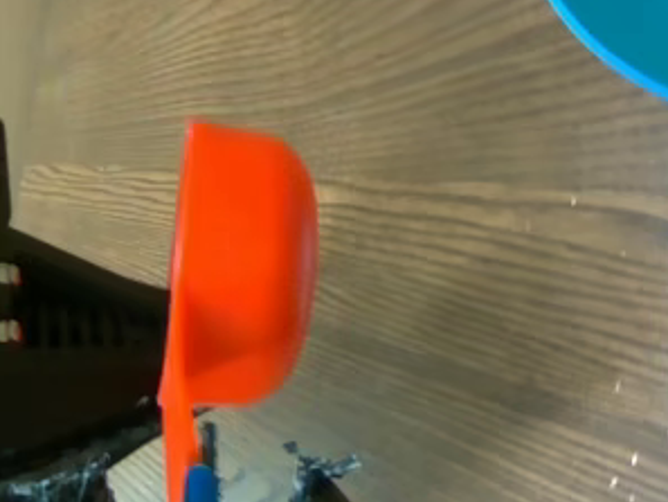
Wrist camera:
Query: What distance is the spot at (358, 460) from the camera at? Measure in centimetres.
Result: ~33.7 centimetres.
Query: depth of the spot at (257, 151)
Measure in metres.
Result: ~0.146 metres.
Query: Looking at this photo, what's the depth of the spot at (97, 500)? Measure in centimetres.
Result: ~8.2 centimetres.
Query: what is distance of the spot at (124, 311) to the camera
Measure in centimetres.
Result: ~17.3 centimetres.
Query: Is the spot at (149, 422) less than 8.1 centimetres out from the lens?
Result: No.
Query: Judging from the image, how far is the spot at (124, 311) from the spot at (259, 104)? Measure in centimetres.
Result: ~27.5 centimetres.
